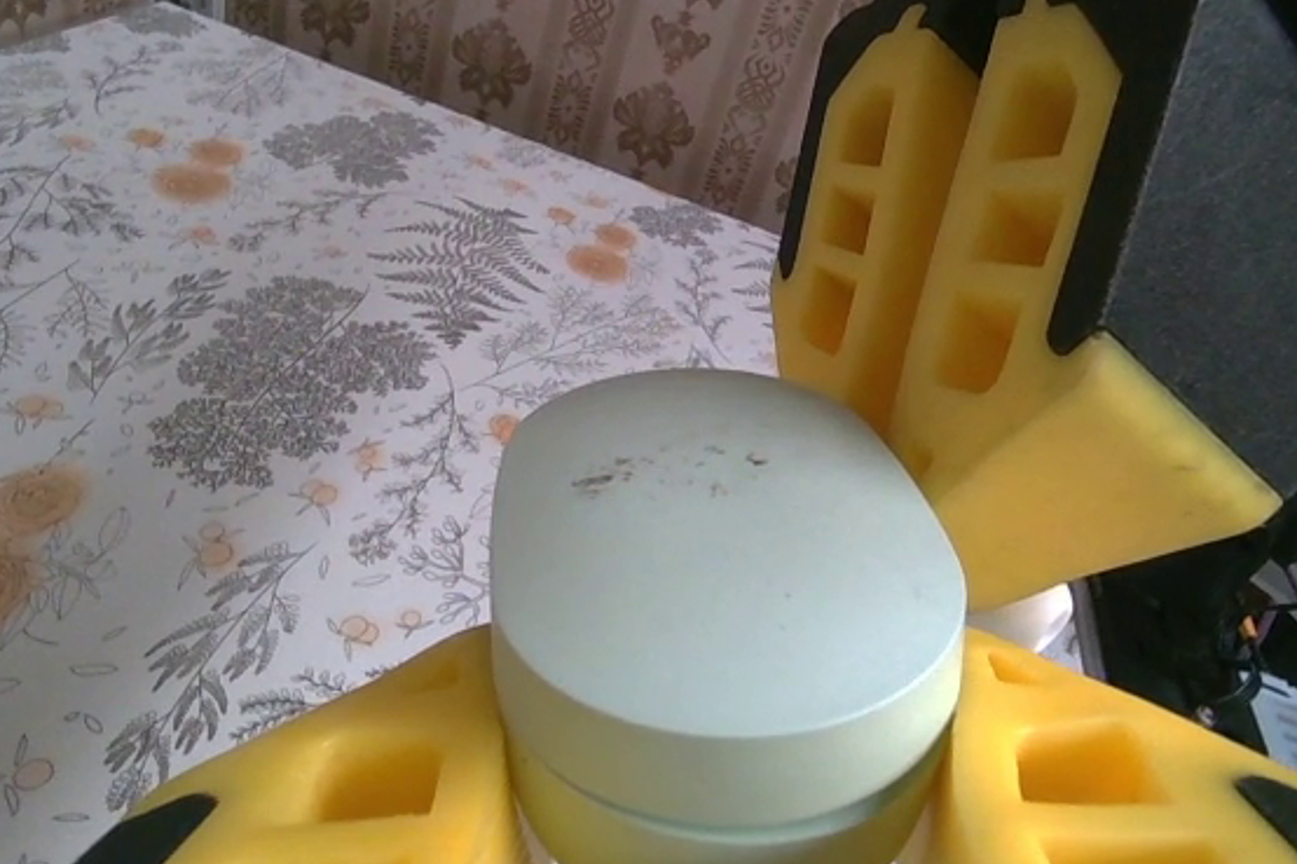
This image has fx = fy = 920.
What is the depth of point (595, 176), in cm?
68.2
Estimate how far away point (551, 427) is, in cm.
8.6
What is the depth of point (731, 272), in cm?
63.2
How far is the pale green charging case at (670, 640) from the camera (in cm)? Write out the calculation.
True span ≈ 3.4 cm
Endpoints: (492, 640), (961, 640)
Apparent span = 961 - 492 = 469 px
Distance = focal length · true span / apparent span = 920 · 3.4 / 469 = 6.7 cm
